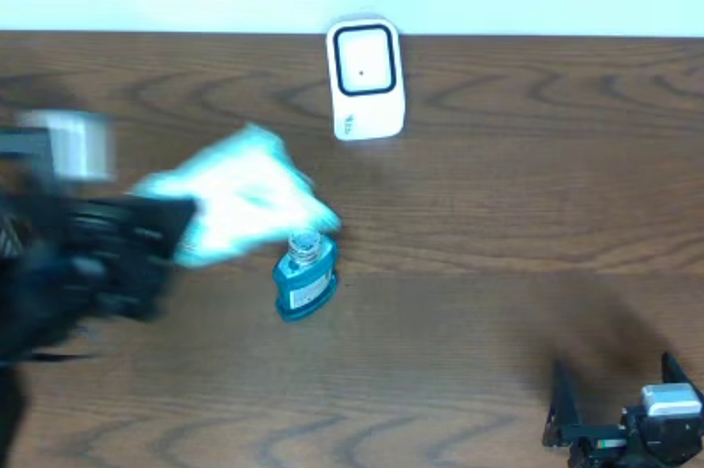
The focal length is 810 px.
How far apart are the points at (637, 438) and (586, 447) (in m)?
0.04
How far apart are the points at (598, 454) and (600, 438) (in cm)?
1.4
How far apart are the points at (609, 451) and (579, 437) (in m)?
0.03
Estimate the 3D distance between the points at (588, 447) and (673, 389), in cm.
12.7
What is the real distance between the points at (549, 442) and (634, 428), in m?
0.07
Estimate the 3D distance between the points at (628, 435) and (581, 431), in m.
0.04
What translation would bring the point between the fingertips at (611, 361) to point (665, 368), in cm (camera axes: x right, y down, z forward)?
4.8, 0.6, -1.0
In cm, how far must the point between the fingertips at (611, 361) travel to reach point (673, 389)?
6.2
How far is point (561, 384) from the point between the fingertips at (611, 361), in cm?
6.3
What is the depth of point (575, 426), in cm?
70.3
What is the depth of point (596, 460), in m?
0.71
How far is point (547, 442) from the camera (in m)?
0.74
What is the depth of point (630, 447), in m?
0.69
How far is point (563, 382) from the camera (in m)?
0.74
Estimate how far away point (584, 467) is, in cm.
72.6
